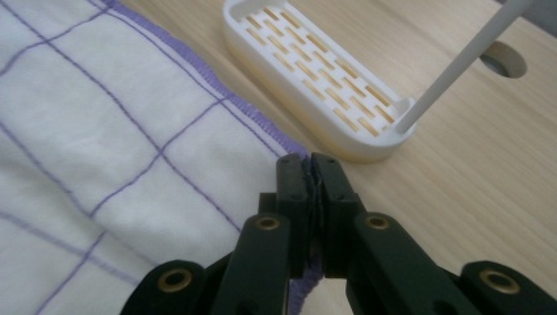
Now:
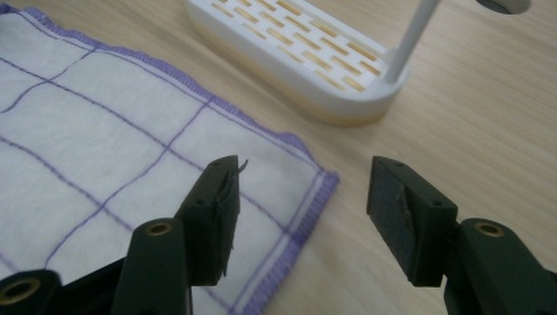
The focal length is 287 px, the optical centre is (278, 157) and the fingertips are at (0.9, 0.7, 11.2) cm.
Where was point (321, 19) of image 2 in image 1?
[344, 58]
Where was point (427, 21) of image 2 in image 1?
[451, 84]
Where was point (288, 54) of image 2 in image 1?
[312, 90]
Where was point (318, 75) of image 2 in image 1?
[337, 114]
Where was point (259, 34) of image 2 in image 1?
[288, 66]
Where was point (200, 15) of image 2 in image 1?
[235, 37]
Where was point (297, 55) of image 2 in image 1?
[320, 91]
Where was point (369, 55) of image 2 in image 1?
[383, 101]
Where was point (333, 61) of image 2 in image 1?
[351, 101]
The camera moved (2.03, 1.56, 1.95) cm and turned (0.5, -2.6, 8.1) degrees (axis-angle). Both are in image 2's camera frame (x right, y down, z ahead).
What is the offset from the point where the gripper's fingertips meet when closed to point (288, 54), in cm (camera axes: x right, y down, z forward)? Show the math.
Match in image 1: (312, 90)
Lens distortion: small
With the camera's turn undone = (312, 90) rotated by (-0.5, 2.6, -8.1) degrees = (315, 87)
Shift in y = 87 - 54 = 33 px
Pixels from centre = 87 - 157 = -70 px
Depth = (focal length · move down - pixels from centre · move ahead) / shift = (287 · 1.56 - (-70) · 1.95) / 33 = (447.72 - (-136.5)) / 33 = 584.22 / 33 = 17.7 cm
Right of the camera = (x - centre x) · depth / focal length = (288 - 278) · 17.7 / 287 = 0.6 cm
Down from the camera = (y - centre y) · depth / focal length = (54 - 157) · 17.7 / 287 = -6.4 cm
From the fingertips = (right, down, depth) - fingertips = (0.6, -6.4, 17.7) - (0.9, 0.7, 11.2) = (-0.3, -7.1, 6.5) cm
Would closing now pinch that exact spot? no
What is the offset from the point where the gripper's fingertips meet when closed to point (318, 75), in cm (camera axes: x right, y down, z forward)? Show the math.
Match in image 1: (337, 114)
Lens distortion: small
With the camera's turn undone = (337, 114) rotated by (-0.5, 2.6, -8.1) degrees = (344, 107)
Shift in y = 107 - 75 = 32 px
Pixels from centre = 107 - 157 = -50 px
Depth = (focal length · move down - pixels from centre · move ahead) / shift = (287 · 1.56 - (-50) · 1.95) / 32 = (447.72 - (-97.5)) / 32 = 545.22 / 32 = 17.0 cm
Right of the camera = (x - centre x) · depth / focal length = (318 - 278) · 17.0 / 287 = 2.4 cm
Down from the camera = (y - centre y) · depth / focal length = (75 - 157) · 17.0 / 287 = -4.9 cm
From the fingertips = (right, down, depth) - fingertips = (2.4, -4.9, 17.0) - (0.9, 0.7, 11.2) = (1.5, -5.6, 5.8) cm
Would closing now pinch that exact spot? no
